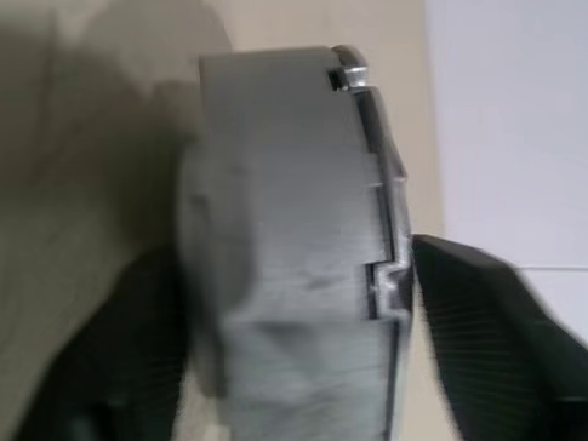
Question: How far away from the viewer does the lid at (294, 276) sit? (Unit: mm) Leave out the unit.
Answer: 75

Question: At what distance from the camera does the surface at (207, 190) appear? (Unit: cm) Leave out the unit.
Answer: 7.8

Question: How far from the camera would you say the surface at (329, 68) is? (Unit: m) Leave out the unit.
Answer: 0.093

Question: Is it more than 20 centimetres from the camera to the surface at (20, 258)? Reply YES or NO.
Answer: NO

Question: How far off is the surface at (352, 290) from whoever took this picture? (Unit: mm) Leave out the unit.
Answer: 77

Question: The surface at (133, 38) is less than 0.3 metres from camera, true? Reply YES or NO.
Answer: YES

